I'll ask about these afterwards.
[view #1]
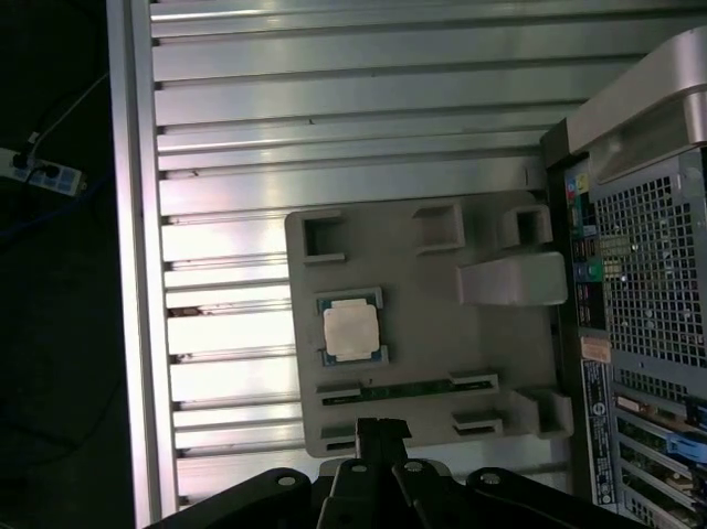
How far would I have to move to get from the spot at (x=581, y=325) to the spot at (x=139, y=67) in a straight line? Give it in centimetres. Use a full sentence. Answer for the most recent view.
The distance from the spot at (x=581, y=325) to the spot at (x=139, y=67) is 43.4 cm.
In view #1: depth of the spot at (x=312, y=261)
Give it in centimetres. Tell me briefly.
The spot at (x=312, y=261) sits 33.0 cm from the camera.
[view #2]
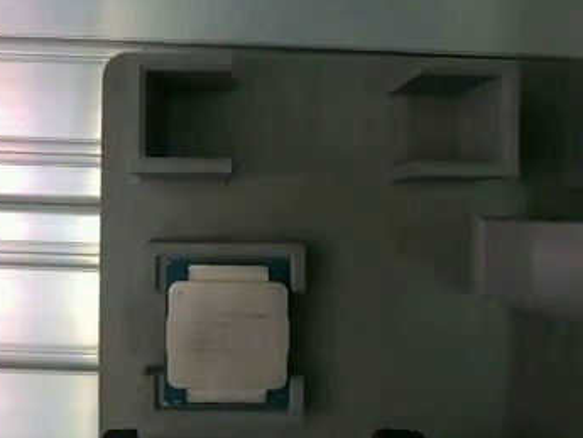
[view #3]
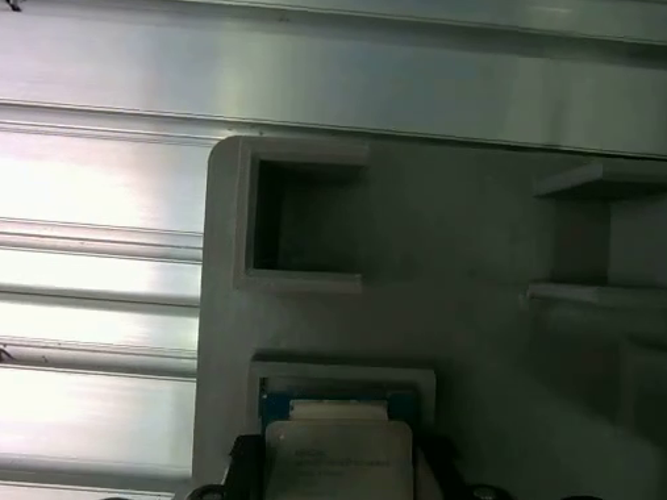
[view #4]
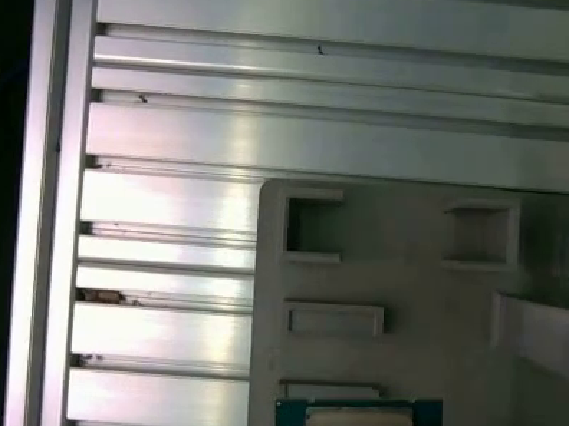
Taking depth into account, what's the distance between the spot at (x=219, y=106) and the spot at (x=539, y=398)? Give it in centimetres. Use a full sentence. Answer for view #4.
Measured point to point, the spot at (x=219, y=106) and the spot at (x=539, y=398) are 25.7 cm apart.
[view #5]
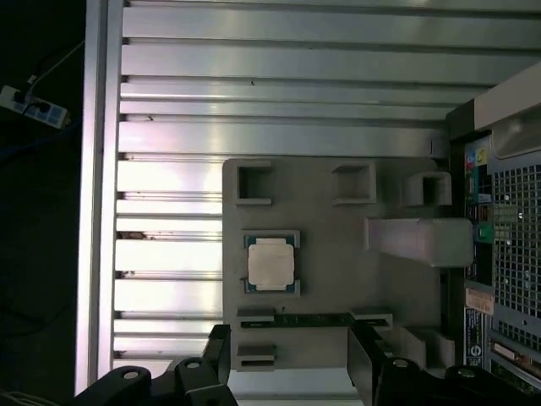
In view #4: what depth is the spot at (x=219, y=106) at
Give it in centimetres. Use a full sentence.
The spot at (x=219, y=106) appears at a camera distance of 34.7 cm.
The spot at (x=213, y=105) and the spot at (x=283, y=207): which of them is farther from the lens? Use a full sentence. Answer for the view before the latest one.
For the spot at (x=213, y=105) versus the spot at (x=283, y=207), the deeper object is the spot at (x=213, y=105).
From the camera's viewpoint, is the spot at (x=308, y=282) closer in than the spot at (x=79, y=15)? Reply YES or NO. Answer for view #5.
YES
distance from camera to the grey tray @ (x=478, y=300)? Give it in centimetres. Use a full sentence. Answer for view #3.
In camera coordinates, the grey tray @ (x=478, y=300) has a depth of 17.4 cm.
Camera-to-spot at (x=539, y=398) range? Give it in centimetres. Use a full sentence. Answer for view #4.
From the look of it, the spot at (x=539, y=398) is 32.0 cm from the camera.
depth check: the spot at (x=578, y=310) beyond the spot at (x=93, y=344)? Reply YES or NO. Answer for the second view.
NO
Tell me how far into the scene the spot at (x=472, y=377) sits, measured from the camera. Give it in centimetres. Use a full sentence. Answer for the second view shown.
Measured from the camera, the spot at (x=472, y=377) is 26.5 cm away.
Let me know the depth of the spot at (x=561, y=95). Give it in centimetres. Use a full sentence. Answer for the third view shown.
Measured from the camera, the spot at (x=561, y=95) is 18.2 cm away.
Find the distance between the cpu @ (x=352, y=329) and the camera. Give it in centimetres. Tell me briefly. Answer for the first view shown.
The camera depth at the cpu @ (x=352, y=329) is 35.2 cm.
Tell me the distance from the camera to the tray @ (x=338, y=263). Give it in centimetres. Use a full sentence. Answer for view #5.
The z-distance from the camera to the tray @ (x=338, y=263) is 33.1 cm.
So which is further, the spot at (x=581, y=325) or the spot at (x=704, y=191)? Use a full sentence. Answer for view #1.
Of the spot at (x=581, y=325) and the spot at (x=704, y=191), the one farther from the camera is the spot at (x=581, y=325).
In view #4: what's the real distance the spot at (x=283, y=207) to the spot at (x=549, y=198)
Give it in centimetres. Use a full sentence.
The actual distance between the spot at (x=283, y=207) and the spot at (x=549, y=198) is close to 15.9 cm.
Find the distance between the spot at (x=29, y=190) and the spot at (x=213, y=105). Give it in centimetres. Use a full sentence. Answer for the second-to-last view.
The spot at (x=29, y=190) and the spot at (x=213, y=105) sit about 11.9 cm from each other.
